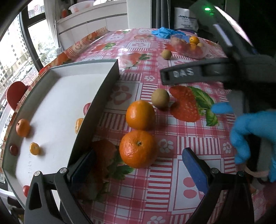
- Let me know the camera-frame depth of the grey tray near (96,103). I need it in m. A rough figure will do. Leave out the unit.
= 0.13
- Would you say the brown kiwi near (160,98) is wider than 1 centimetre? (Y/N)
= Y
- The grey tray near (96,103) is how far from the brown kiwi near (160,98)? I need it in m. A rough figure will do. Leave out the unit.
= 0.08
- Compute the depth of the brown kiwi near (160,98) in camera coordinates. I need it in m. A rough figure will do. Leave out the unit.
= 0.14
